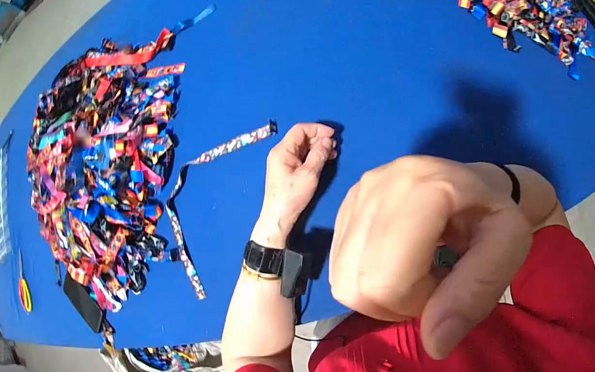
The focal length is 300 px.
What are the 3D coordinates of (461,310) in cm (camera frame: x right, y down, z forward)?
(5.5, 4.5, 8.6)

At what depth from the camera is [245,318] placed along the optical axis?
0.38 metres

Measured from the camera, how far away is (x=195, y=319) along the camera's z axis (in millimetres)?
465

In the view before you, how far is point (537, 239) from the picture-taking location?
23.2cm

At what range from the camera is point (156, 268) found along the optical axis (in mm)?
485

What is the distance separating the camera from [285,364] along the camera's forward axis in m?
0.38

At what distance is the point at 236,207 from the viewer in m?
0.46

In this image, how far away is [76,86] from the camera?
0.54 metres

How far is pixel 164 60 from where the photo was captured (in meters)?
0.56

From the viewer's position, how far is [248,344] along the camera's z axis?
36.6 centimetres
